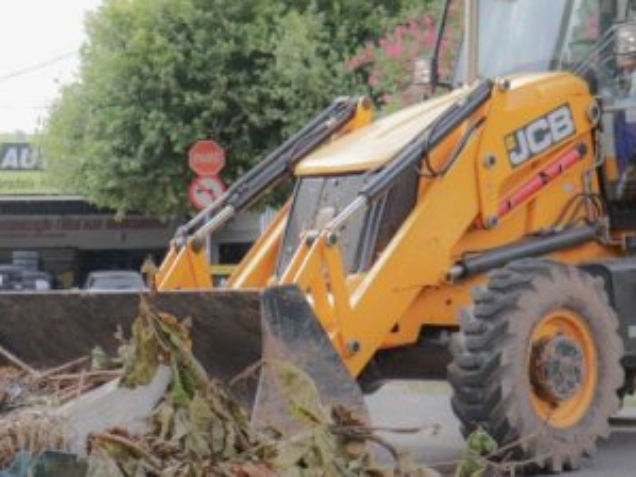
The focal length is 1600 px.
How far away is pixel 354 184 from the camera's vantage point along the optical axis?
918 centimetres

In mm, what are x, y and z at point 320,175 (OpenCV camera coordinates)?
(10, -370, 9497)

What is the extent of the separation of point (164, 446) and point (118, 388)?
86cm

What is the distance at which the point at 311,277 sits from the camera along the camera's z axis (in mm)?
8373

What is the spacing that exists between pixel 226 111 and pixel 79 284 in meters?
16.2

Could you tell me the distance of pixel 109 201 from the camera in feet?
96.0

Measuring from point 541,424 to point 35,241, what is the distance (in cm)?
3674

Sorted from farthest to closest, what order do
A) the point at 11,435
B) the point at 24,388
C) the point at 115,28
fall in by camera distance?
the point at 115,28
the point at 24,388
the point at 11,435

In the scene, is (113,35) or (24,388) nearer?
(24,388)

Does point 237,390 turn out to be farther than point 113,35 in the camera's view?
No

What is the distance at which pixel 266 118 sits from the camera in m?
26.6

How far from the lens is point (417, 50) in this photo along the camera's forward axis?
19080 mm

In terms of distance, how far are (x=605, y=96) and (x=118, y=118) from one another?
17.9 metres

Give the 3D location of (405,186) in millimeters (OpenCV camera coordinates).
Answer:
(484, -290, 9001)

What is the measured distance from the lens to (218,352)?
750cm

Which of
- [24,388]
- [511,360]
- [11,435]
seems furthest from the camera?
[511,360]

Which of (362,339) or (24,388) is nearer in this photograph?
(24,388)

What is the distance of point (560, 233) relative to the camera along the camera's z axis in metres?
9.64

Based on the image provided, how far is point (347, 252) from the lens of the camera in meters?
8.86

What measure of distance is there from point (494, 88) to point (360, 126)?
1392 mm

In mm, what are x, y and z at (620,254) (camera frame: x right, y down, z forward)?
(1892, 103, 10203)

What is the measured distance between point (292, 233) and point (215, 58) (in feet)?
57.3

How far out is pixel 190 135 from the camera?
26.9m
